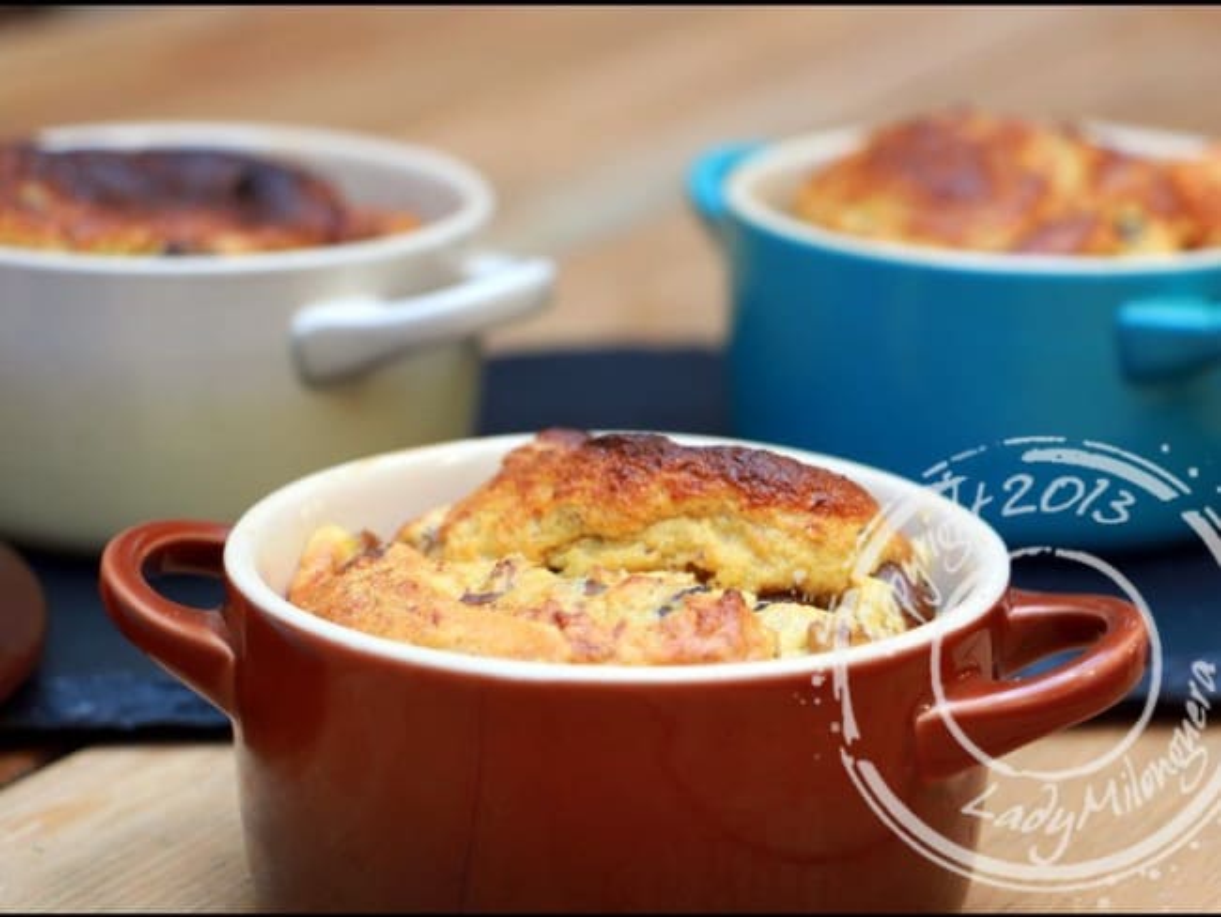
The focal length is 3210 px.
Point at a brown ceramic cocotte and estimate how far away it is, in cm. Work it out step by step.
Pixel: (598, 737)
Edges: (124, 632), (1116, 699)
Size in the image = sqrt((1116 - 124)^2 + (699 - 632)^2) = 994 px
Physical size ≈ 12.4 cm
Depth = focal length * physical size / size in the image = 3210 * 12.4 / 994 = 40.0 cm
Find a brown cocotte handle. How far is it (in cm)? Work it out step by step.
Pixel: (1043, 692)
Edges: (917, 758), (1137, 609)
Size in the image = sqrt((1137 - 917)^2 + (758 - 609)^2) = 266 px
Physical size ≈ 3.4 cm
Depth = focal length * physical size / size in the image = 3210 * 3.4 / 266 = 41.0 cm
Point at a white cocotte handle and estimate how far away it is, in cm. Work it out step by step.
Pixel: (416, 316)
Edges: (293, 356), (555, 273)
Size in the image = sqrt((555 - 293)^2 + (356 - 273)^2) = 275 px
Physical size ≈ 4.8 cm
Depth = focal length * physical size / size in the image = 3210 * 4.8 / 275 = 56.0 cm
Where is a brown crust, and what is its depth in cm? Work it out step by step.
Pixel: (1013, 188)
Edges: (806, 181), (1220, 192)
Size in the image = sqrt((1220 - 806)^2 + (192 - 181)^2) = 414 px
Physical size ≈ 7.8 cm
Depth = focal length * physical size / size in the image = 3210 * 7.8 / 414 = 60.5 cm
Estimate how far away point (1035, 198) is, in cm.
60.3
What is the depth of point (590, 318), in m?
0.730
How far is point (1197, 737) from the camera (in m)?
0.491
